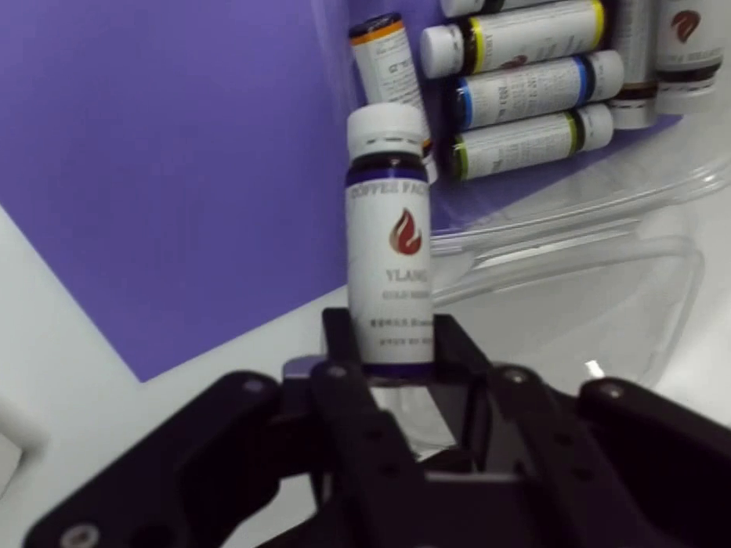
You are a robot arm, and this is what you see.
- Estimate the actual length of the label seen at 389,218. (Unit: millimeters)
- I'd say 56 millimeters.
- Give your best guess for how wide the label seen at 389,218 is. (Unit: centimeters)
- I'd put it at 2.4 centimeters.
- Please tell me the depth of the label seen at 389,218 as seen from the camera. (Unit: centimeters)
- It's roughly 16.6 centimeters from the lens.
